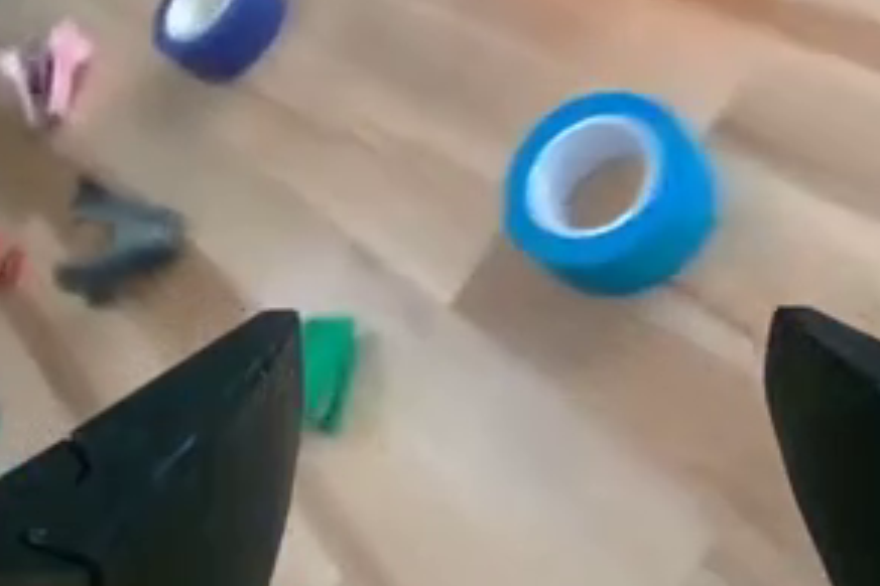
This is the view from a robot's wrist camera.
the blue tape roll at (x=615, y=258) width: 6.0 cm
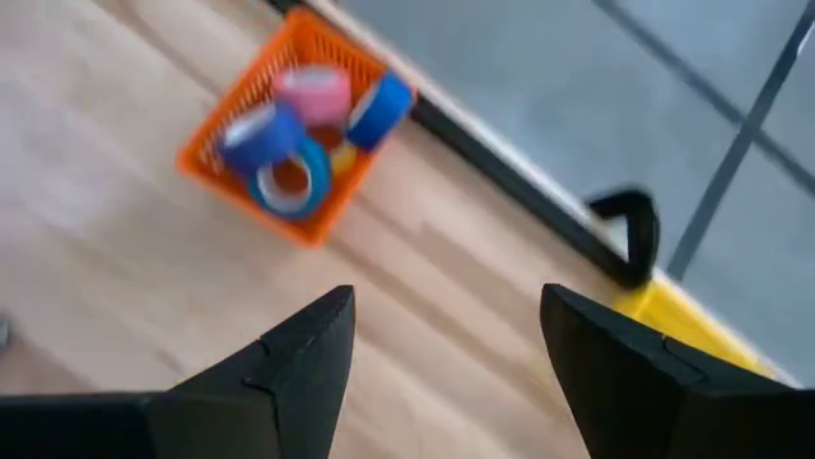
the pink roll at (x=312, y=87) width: 5.1 cm
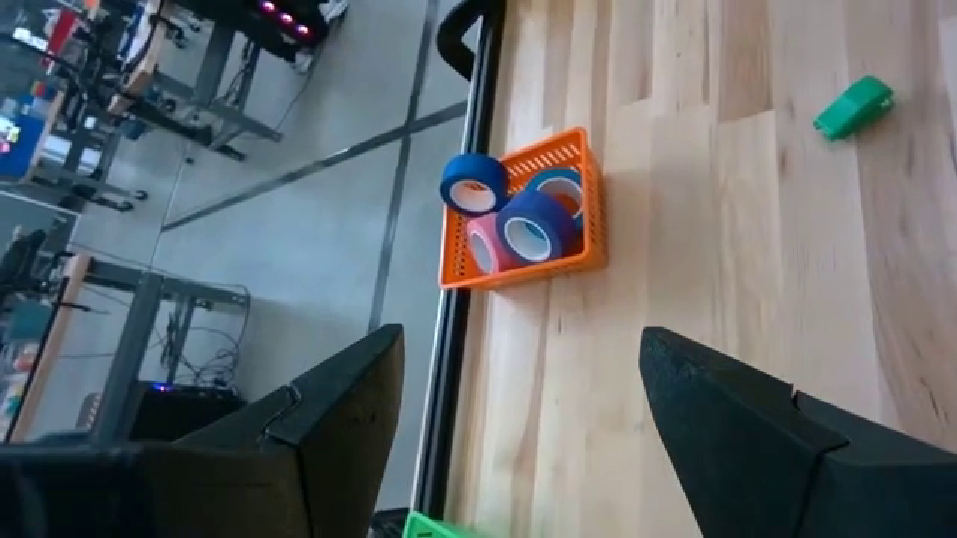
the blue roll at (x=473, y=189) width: 6.0 cm
